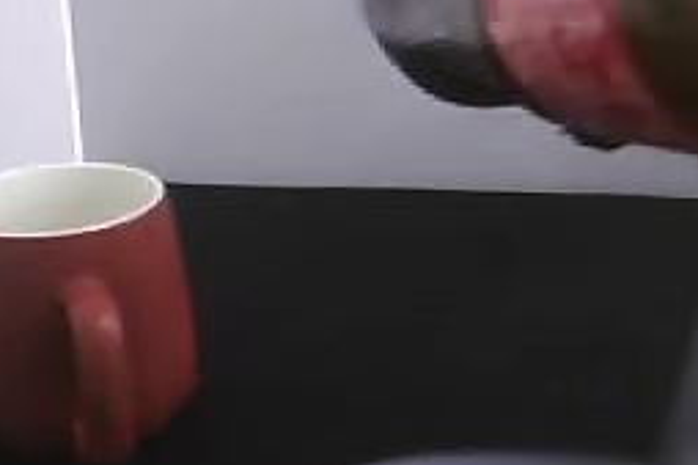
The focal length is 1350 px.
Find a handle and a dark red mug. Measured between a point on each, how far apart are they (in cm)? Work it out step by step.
Handle: at (105, 427), depth ≈ 42.1 cm
Dark red mug: at (64, 282), depth ≈ 42.6 cm
Difference across the image ≈ 4.7 cm
Depth difference = 42.6 − 42.1 = 0.5 cm
Straight-line distance = √(difference across the image² + depth difference²) = √(4.7² + 0.5²) = 4.7 cm
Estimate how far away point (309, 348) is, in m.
0.513
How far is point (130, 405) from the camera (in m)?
0.428
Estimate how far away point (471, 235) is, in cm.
61.3
